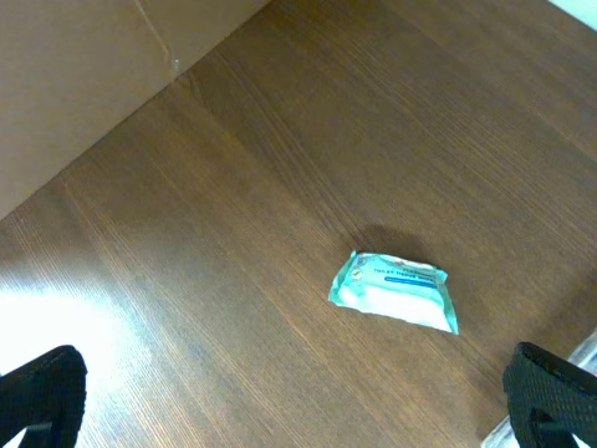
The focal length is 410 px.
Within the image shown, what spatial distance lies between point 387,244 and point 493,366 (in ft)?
1.18

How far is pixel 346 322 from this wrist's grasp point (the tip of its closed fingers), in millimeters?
345

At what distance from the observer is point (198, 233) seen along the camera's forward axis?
0.48 m

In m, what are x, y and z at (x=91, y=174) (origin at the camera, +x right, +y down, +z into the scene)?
(-0.265, -0.063, 0.523)

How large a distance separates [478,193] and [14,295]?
55.7 centimetres

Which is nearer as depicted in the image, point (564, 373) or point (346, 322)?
point (564, 373)

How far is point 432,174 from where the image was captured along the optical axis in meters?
0.46

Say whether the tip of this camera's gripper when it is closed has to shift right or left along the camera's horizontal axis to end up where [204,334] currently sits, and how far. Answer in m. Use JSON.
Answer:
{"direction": "left", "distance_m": 0.104}

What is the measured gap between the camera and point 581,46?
48.9 cm

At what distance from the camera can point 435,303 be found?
1.223 feet

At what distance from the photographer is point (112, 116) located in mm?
523

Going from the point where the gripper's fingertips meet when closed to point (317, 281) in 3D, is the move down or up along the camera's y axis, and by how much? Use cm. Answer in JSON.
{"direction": "down", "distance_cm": 3.0}

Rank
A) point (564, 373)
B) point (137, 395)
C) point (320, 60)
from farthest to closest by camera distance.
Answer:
point (320, 60)
point (137, 395)
point (564, 373)

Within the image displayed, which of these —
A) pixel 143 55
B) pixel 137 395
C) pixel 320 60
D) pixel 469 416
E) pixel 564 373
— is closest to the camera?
pixel 564 373

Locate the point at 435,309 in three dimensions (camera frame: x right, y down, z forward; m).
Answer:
(0.128, 0.079, 0.372)

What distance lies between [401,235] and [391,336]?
0.11 m

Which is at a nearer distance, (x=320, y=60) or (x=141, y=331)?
(x=141, y=331)

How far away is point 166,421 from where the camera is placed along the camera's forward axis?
424 mm

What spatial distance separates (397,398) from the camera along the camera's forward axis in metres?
0.40

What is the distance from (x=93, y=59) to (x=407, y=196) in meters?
0.38

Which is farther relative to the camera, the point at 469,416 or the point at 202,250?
the point at 202,250

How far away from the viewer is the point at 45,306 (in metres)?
0.48

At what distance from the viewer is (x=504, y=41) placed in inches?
19.86

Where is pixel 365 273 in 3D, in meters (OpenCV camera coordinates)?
(0.066, 0.048, 0.395)

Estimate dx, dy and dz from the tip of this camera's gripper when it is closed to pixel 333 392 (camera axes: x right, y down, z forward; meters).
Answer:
(0.034, 0.138, 0.315)

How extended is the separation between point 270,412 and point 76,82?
41.5cm

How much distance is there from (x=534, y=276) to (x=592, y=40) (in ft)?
1.04
